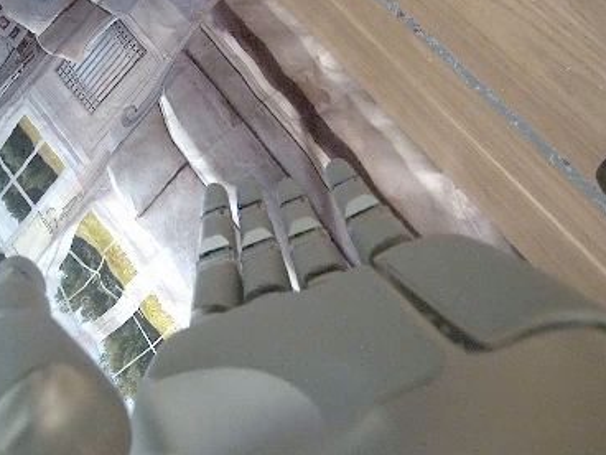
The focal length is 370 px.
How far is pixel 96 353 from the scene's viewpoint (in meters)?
0.721

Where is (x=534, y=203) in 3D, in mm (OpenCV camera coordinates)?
(253, -26, 472)

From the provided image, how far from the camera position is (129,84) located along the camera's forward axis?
734 millimetres

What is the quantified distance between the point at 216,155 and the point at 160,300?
0.272 m

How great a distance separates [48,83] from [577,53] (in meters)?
0.927

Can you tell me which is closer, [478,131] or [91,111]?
[478,131]

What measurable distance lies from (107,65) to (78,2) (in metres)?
0.193

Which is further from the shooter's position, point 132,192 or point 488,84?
point 132,192

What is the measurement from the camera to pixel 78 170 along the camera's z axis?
29.15 inches

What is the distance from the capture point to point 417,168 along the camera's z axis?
653 mm

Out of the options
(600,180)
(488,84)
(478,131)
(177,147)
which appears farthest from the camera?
(177,147)

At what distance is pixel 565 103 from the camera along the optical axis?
312 mm

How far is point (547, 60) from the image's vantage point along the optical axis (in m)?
0.294

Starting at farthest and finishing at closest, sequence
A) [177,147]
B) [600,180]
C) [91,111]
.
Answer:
[91,111] → [177,147] → [600,180]

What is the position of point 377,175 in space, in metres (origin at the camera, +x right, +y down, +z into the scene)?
(0.120, -0.082, 0.656)

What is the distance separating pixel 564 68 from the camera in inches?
11.31

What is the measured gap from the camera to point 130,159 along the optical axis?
0.649 metres

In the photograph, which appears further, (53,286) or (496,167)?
(53,286)

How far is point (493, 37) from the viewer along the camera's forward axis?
0.318 m

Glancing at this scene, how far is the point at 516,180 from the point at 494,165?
0.095ft

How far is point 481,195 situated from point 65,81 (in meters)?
0.853

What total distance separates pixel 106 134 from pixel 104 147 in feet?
0.090

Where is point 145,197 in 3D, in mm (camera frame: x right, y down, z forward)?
(-294, -52, 636)
